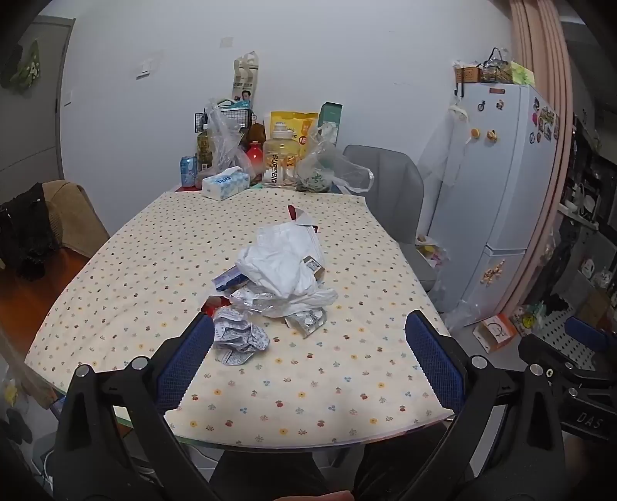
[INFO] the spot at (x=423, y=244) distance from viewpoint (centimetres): 132.8
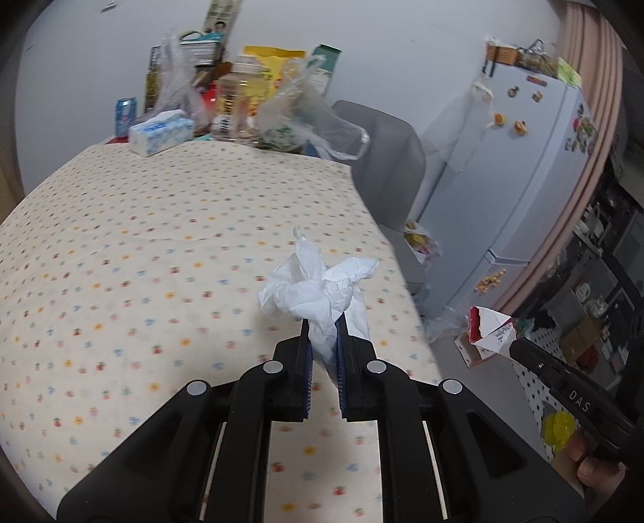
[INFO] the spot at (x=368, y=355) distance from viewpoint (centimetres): 8.6
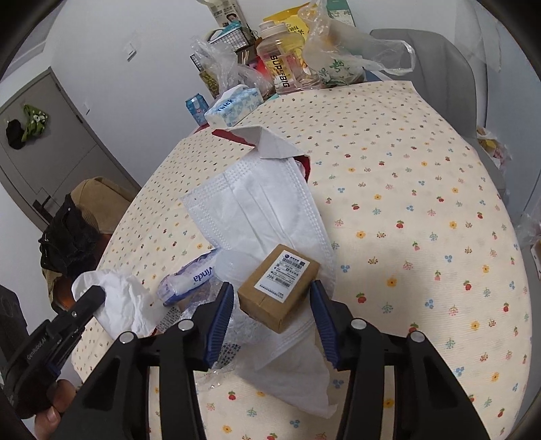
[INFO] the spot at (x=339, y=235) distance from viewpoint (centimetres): 17.4
